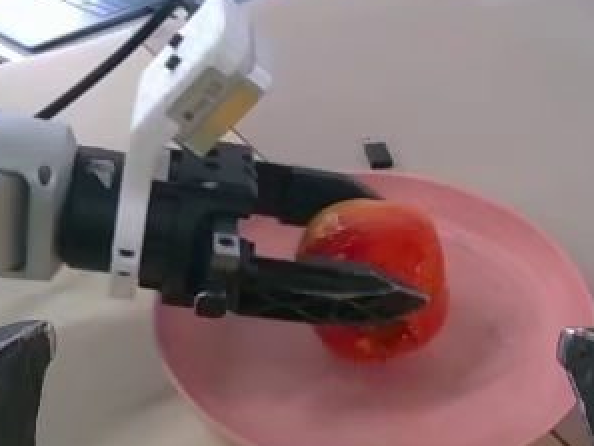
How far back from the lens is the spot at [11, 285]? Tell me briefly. From the viewpoint of this photo, the spot at [11, 285] is 15.1 inches away.
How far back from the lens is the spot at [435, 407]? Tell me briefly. From the viewpoint of this photo, the spot at [435, 407] is 12.7 inches away.
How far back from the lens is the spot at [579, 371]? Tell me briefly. From the viewpoint of this photo, the spot at [579, 371] is 4.0 inches away.
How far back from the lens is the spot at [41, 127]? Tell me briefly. From the viewpoint of this photo, the spot at [41, 127] is 11.7 inches away.
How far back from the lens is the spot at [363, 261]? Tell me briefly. From the viewpoint of this photo, the spot at [363, 261] is 12.7 inches away.
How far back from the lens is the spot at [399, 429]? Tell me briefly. From the viewpoint of this photo, the spot at [399, 429] is 12.4 inches away.
